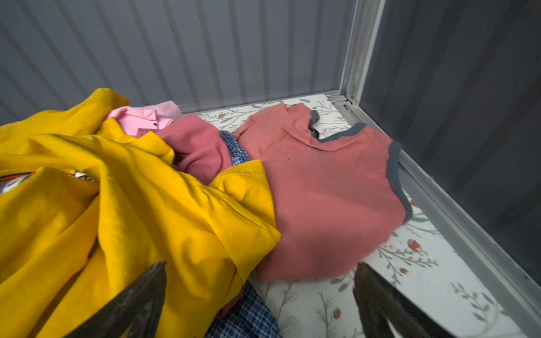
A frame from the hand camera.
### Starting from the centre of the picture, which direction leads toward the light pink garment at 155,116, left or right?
left

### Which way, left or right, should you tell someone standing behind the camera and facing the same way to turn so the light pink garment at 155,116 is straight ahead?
left

